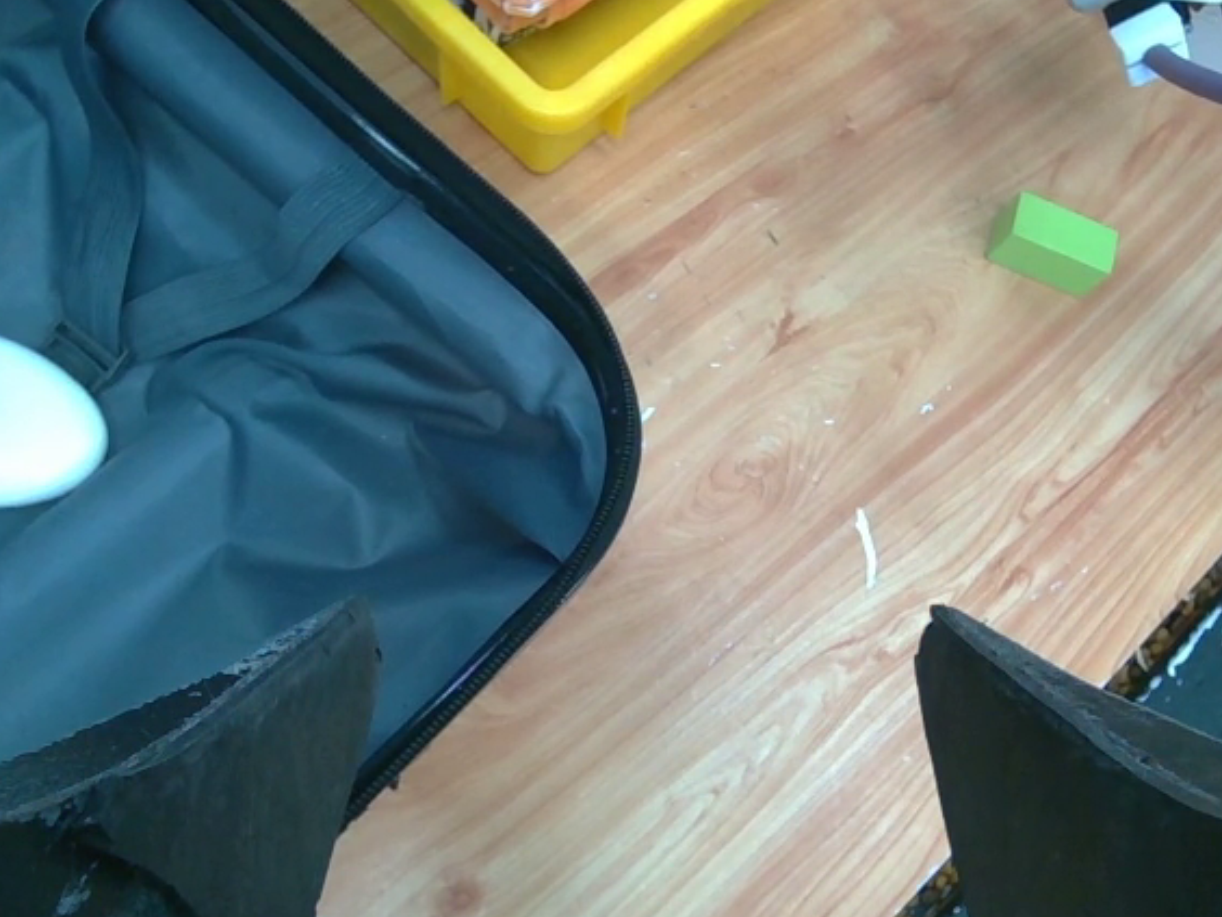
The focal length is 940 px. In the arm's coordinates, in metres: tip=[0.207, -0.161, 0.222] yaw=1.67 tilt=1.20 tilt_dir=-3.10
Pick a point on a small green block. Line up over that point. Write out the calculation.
Small green block: at (1049, 243)
Spot straight below the gripper: (564, 725)
Error right in the picture ≈ 0.207 m
Error up in the picture ≈ 0.215 m
Picture right, in the arm's axes = (cos(yaw), sin(yaw)) = (cos(1.67), sin(1.67)) = (-0.099, 0.995)
Picture up, in the arm's axes = (-sin(yaw), cos(yaw)) = (-0.995, -0.099)
Move = error right * picture right + error up * picture up = 0.207 * (-0.099, 0.995) + 0.215 * (-0.995, -0.099) = (-0.234, 0.185) m
Goal = tip + move = (0.207, -0.161) + (-0.234, 0.185) = (-0.027, 0.024) m
Distance to move = sqrt((-0.234)^2 + 0.185^2) = 0.298 m
Already lined up (within 0.02 m)? 0.298 >= 0.02, so no
